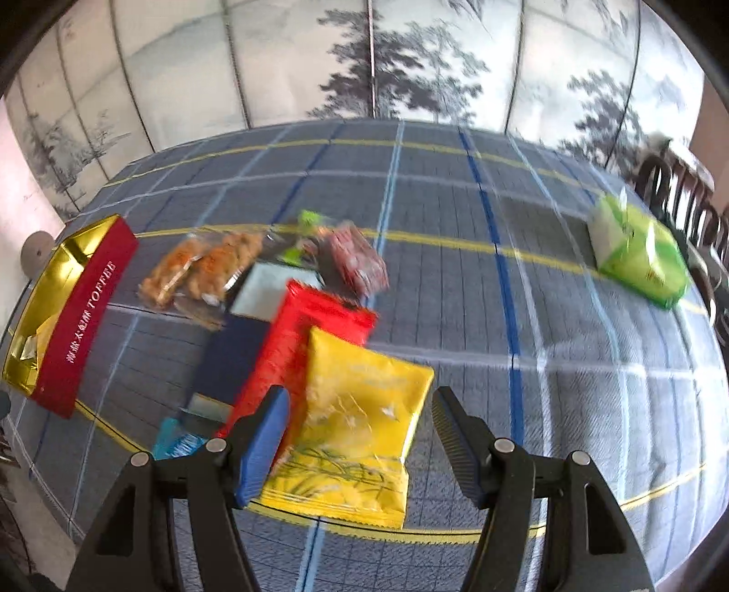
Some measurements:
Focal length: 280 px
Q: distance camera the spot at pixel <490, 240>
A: 23 cm or so.
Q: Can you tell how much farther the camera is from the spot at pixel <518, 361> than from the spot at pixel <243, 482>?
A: Depth difference is 10 cm.
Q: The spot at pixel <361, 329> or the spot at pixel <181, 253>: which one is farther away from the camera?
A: The spot at pixel <181, 253>.
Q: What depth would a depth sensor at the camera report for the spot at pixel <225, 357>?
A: Depth: 16 cm.
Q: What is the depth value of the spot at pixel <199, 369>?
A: Somewhere near 17 cm.
